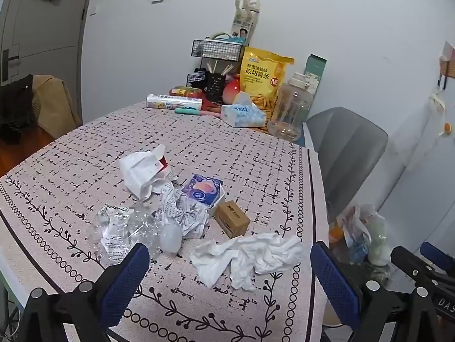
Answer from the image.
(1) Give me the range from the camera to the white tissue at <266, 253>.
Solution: about 23.3 centimeters
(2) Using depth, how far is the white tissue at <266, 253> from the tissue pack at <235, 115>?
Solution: about 48.0 centimeters
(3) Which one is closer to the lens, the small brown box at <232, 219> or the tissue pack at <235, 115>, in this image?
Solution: the small brown box
